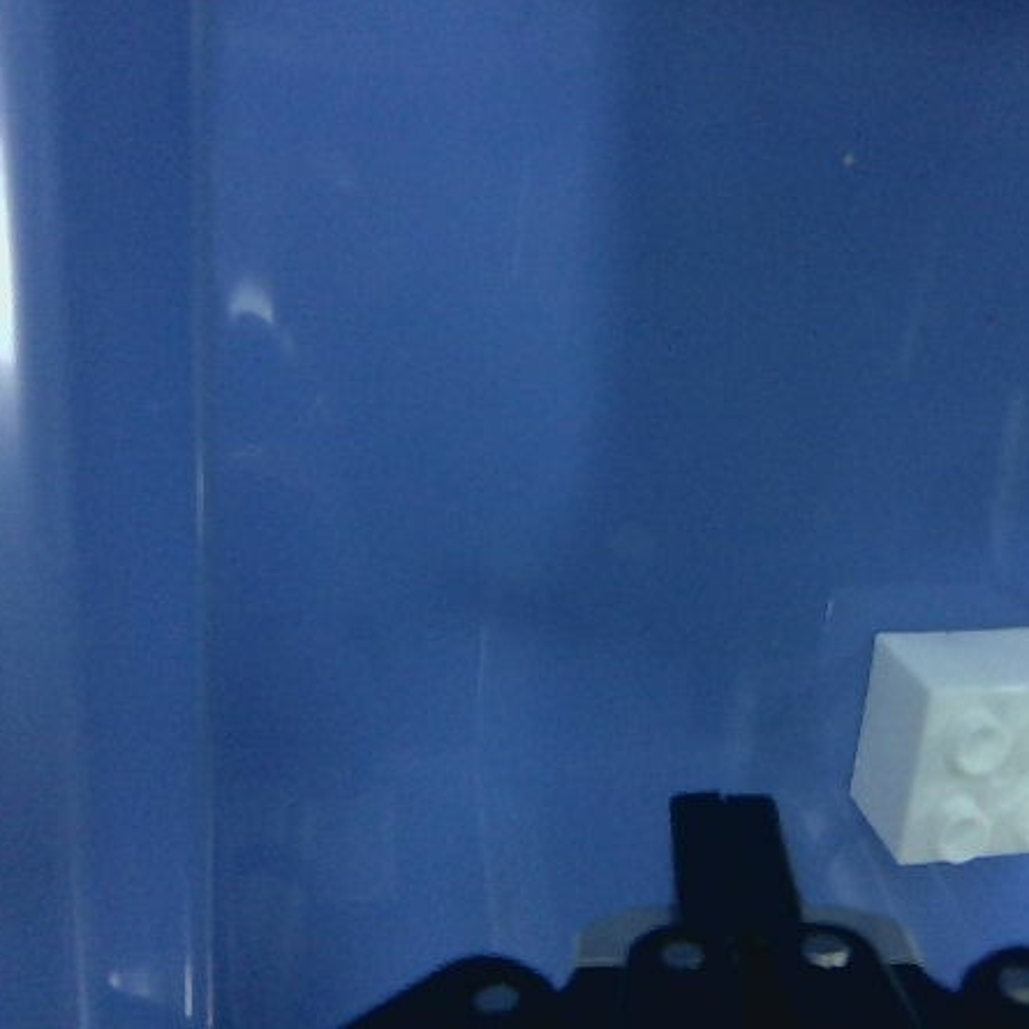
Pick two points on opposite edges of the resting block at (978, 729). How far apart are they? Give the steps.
Physical size ≈ 3.7 cm
Edge pixels: (978, 630), (978, 859)
Size in the image = 859 - 630 = 229 px
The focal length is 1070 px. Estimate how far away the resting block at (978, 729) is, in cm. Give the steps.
Depth = focal length × physical size / size in the image = 1070 × 3.7 / 229 = 17.3 cm
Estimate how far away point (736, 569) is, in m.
0.17
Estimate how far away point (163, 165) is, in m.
0.13
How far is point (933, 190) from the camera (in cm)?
15.9
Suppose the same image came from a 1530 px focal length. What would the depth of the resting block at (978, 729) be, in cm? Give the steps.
Depth = focal length × physical size / size in the image = 1530 × 3.7 / 229 = 24.7 cm
